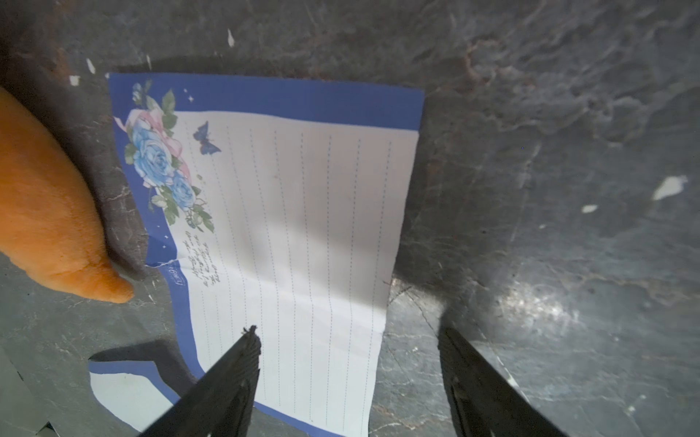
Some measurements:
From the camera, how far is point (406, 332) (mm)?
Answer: Maybe 99 millimeters.
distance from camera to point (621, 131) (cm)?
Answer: 6.0 centimeters, roughly.
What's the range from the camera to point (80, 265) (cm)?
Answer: I'd say 12.7 centimeters.
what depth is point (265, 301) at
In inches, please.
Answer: Its depth is about 4.6 inches.
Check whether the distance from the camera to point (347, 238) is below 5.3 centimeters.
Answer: No
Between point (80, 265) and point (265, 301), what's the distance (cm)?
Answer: Straight line: 10.2 centimeters.
